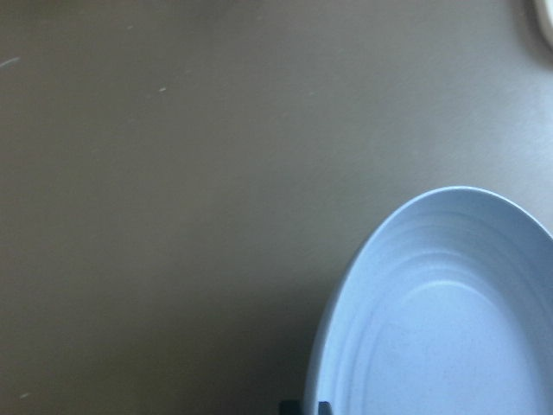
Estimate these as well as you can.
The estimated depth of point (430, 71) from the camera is 30.0 cm.
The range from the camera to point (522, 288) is 22.8 cm.
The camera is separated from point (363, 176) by 25.6 cm.
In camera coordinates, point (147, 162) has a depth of 21.0 cm.
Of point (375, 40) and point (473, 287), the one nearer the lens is point (473, 287).
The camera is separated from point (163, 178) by 21.1 cm.
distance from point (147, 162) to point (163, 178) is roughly 1.2 cm
